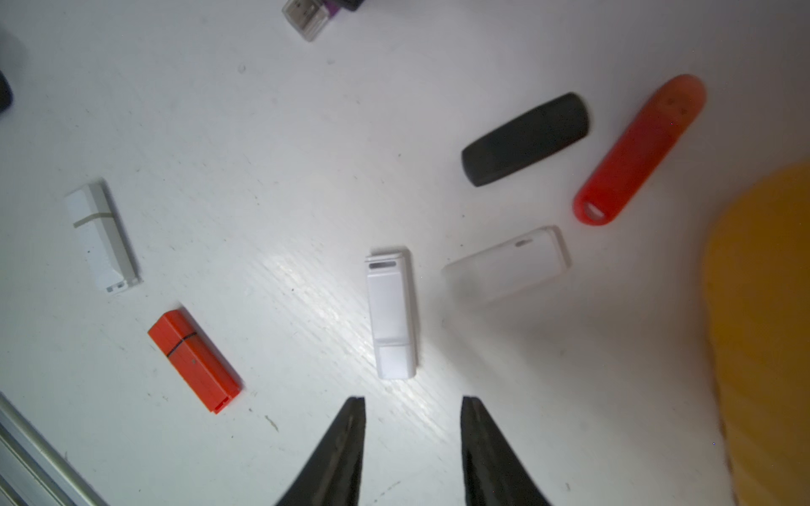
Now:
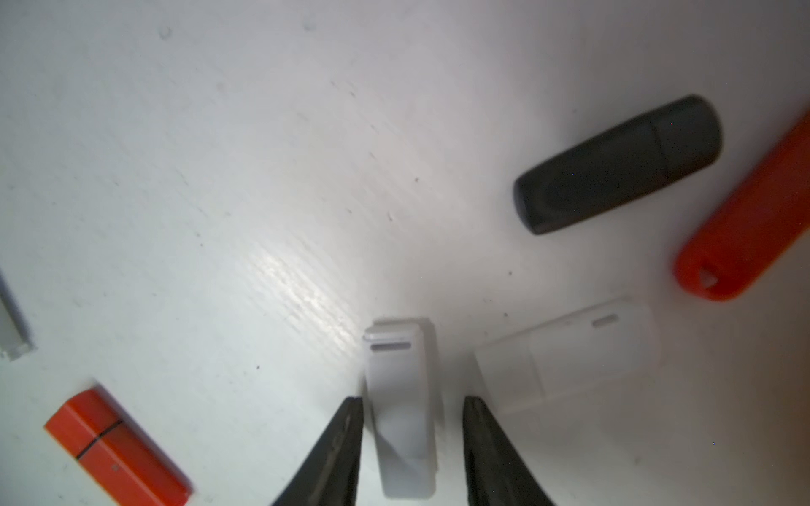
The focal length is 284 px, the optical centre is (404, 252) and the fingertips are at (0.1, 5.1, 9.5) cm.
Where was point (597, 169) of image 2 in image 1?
[512, 141]
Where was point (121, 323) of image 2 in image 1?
[201, 261]
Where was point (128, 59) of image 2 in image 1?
[218, 85]
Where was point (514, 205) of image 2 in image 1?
[462, 167]
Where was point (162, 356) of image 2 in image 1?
[227, 284]
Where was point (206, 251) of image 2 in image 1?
[261, 208]
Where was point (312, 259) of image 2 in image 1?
[330, 211]
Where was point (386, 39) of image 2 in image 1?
[379, 69]
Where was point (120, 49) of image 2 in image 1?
[213, 79]
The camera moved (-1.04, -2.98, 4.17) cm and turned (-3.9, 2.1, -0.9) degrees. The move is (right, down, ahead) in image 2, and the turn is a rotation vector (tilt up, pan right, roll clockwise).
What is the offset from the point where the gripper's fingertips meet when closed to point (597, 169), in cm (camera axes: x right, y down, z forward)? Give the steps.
Same point in image 1: (512, 141)
Lens distortion: small
Without the rotation = (512, 141) rotated by (3.9, -2.1, 0.9) degrees = (505, 121)
Disparity in x = 505 - 597 = -92 px
Pixels from centre = 505 - 404 = 101 px
Depth = (focal length * move right - pixels from centre * move ahead) / disparity = (284 * (-1.04) - 101 * 4.17) / (-92) = (-295.36 - 421.17) / (-92) = -716.53 / (-92) = 7.8 cm
Right of the camera ≈ 5.3 cm
Down from the camera ≈ -2.1 cm
From the fingertips = (right, down, depth) - fingertips = (5.3, -2.1, 7.8) - (0.1, 5.1, 9.5) = (5.2, -7.2, -1.7) cm
Would closing now pinch that exact spot? no
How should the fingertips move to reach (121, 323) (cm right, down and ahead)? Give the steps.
Same point in image 1: (201, 261)
Lens distortion: small
Without the rotation = (201, 261) rotated by (3.9, -2.1, 0.9) degrees = (185, 238)
Disparity in y = 238 - 323 = -85 px
Pixels from centre = 238 - 252 = -14 px
Depth = (focal length * move down - pixels from centre * move ahead) / disparity = (284 * (-2.98) - (-14) * 4.17) / (-85) = (-846.32 - (-58.38)) / (-85) = -787.94 / (-85) = 9.3 cm
Right of the camera = (x - centre x) * depth / focal length = (121 - 404) * 9.3 / 284 = -9.3 cm
Down from the camera = (y - centre y) * depth / focal length = (323 - 252) * 9.3 / 284 = 2.3 cm
From the fingertips = (right, down, depth) - fingertips = (-9.3, 2.3, 9.3) - (0.1, 5.1, 9.5) = (-9.4, -2.8, -0.2) cm
Would closing now pinch that exact spot? no
